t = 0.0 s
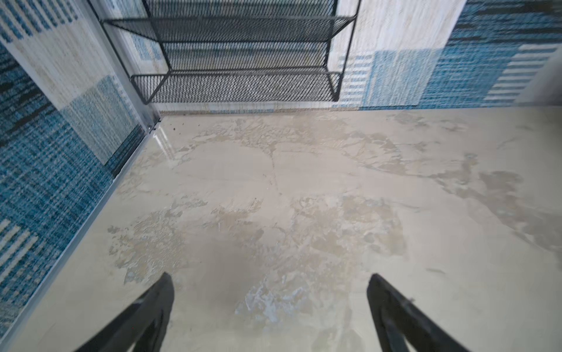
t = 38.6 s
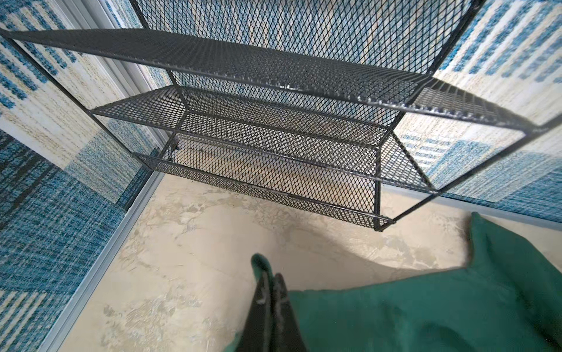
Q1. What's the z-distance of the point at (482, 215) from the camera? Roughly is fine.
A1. 32 centimeters.

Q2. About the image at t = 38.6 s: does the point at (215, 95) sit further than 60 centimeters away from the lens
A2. No.

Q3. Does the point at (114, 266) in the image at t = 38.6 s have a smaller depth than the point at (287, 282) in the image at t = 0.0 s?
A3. No.

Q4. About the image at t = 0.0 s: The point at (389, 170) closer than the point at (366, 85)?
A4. Yes.

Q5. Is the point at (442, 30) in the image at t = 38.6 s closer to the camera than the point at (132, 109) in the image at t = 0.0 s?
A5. Yes.

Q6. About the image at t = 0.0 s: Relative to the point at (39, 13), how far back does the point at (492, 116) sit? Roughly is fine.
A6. 12 centimeters.

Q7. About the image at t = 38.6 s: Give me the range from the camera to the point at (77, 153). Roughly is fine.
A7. 29 centimeters.

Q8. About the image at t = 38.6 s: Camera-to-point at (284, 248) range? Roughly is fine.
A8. 30 centimeters.

